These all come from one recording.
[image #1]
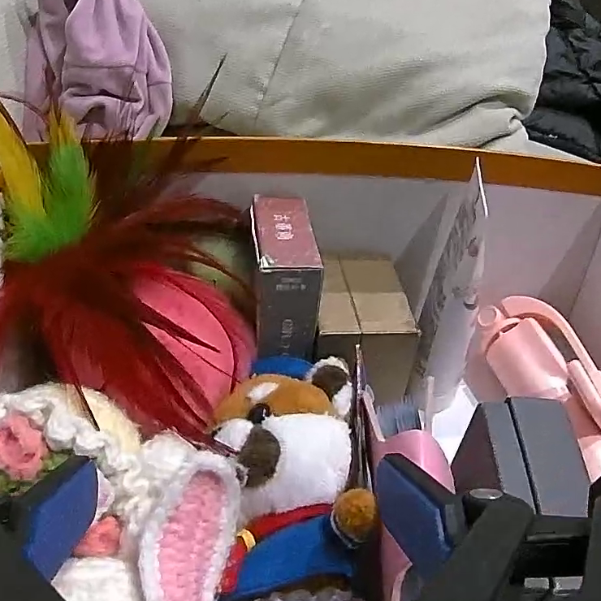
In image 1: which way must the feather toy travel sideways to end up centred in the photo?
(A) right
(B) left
A
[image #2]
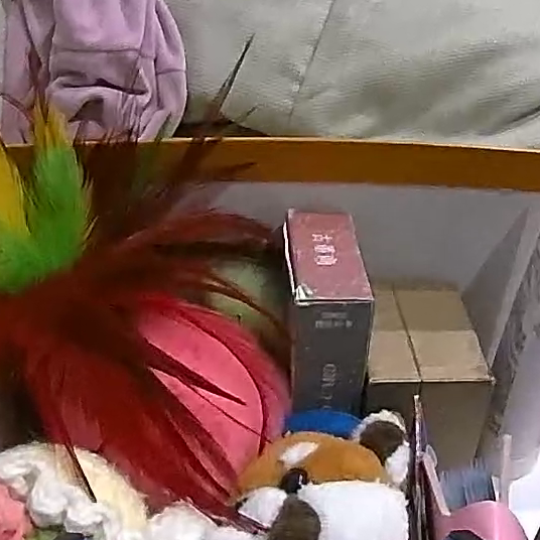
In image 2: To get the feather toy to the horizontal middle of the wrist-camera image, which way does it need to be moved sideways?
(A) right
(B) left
A
